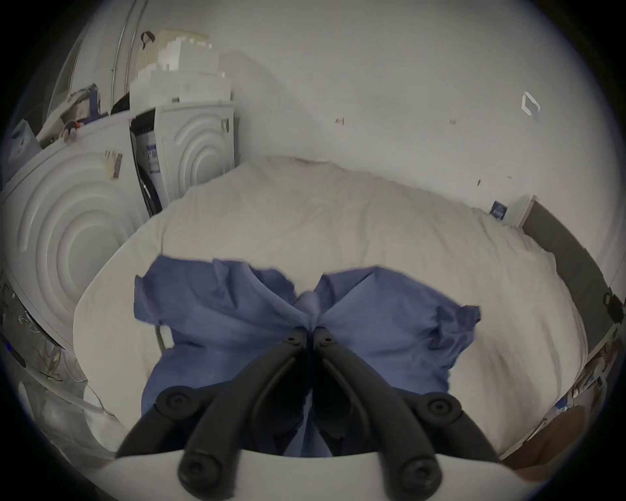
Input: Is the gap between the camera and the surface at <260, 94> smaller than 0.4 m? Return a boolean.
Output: false
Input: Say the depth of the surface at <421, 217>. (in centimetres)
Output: roughly 57.2 cm
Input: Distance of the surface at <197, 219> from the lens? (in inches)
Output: roughly 16.1 in
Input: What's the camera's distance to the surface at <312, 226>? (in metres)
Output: roughly 0.428 m
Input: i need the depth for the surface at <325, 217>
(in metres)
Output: roughly 0.468 m
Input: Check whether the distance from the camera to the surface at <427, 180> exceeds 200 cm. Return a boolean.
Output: false
